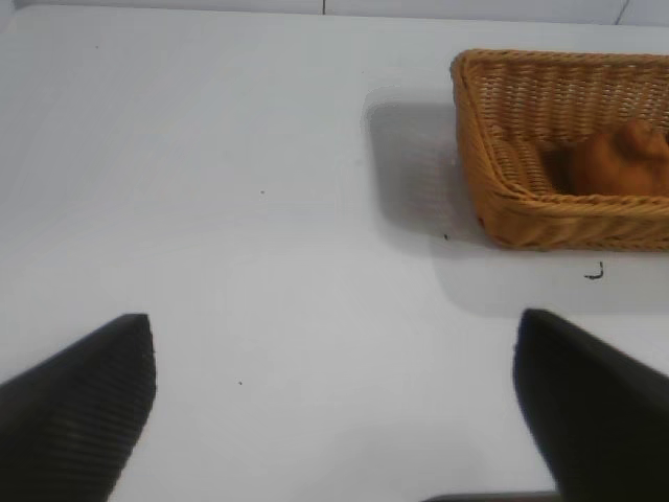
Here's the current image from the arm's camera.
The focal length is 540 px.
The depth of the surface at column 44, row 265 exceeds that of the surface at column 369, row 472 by 3 in.
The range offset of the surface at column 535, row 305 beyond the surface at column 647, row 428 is 14 in.
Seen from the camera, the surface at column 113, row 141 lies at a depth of 20 in.
